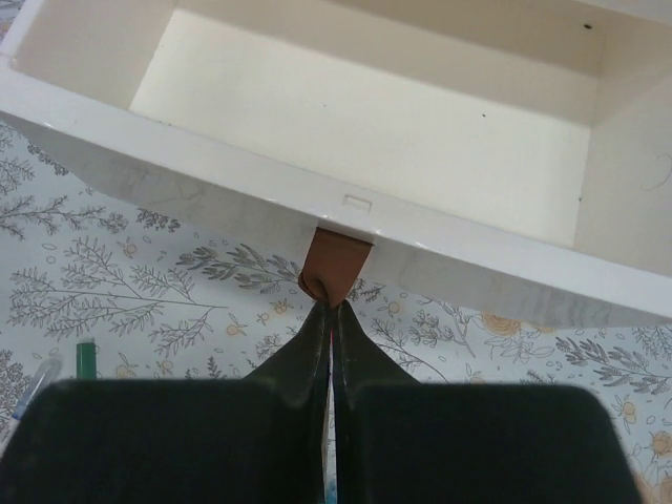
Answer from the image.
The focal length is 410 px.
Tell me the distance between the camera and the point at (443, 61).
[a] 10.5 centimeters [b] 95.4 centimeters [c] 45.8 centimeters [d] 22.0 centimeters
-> d
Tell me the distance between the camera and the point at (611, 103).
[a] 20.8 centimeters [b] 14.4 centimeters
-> a
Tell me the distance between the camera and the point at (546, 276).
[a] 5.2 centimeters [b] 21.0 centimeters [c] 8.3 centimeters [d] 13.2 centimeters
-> d
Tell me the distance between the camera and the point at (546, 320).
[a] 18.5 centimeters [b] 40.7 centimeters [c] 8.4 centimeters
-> a
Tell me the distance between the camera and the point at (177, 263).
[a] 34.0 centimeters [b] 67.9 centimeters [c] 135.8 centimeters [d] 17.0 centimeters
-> a
